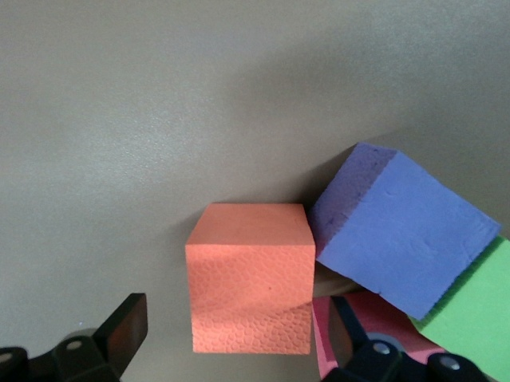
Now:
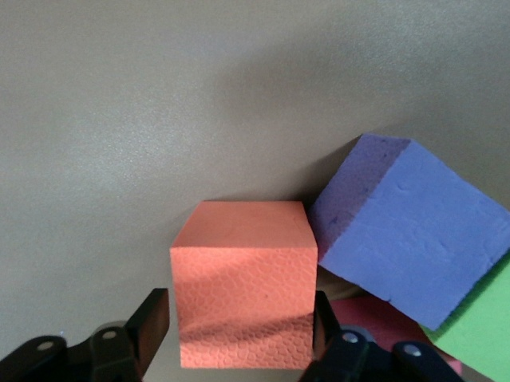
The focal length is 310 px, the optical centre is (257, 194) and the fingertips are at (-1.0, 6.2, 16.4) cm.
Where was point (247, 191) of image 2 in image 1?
[252, 195]
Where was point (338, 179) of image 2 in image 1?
[335, 183]
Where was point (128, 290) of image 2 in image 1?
[141, 285]
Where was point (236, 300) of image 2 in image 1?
[243, 292]
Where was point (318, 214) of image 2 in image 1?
[316, 216]
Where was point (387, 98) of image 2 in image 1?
[381, 110]
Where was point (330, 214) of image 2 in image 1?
[328, 216]
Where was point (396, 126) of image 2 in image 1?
[388, 135]
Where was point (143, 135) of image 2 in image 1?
[158, 143]
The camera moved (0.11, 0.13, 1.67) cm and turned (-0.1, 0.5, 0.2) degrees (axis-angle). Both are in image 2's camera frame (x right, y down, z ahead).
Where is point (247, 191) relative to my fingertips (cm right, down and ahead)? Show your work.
In image 1: (252, 195)
Lens distortion: small
With the camera's turn undone = (252, 195) rotated by (0.1, -0.5, -0.2) degrees = (249, 194)
Parallax in y = 194 - 191 = 3 px, too small to triangulate
Depth: about 18.0 cm
Right of the camera = (x - centre x) * depth / focal length = (247 - 257) * 18.0 / 310 = -0.6 cm
Down from the camera = (y - centre y) * depth / focal length = (191 - 194) * 18.0 / 310 = -0.2 cm
Offset = (right, down, depth) - fingertips = (-0.6, -0.2, 18.0) - (-1.0, 6.2, 16.4) = (0.4, -6.4, 1.6) cm
Between the fingers? no
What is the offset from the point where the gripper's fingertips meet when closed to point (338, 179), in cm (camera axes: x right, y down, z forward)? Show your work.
In image 1: (335, 183)
Lens distortion: small
With the camera's turn undone = (335, 183) rotated by (0.1, -0.5, -0.2) degrees = (332, 182)
Parallax in x = 332 - 338 = -6 px, too small to triangulate
Depth: about 16.5 cm
Right of the camera = (x - centre x) * depth / focal length = (338 - 257) * 16.5 / 310 = 4.3 cm
Down from the camera = (y - centre y) * depth / focal length = (179 - 194) * 16.5 / 310 = -0.8 cm
Offset = (right, down, depth) - fingertips = (4.3, -0.8, 16.5) - (-1.0, 6.2, 16.4) = (5.3, -7.0, 0.1) cm
Between the fingers? no
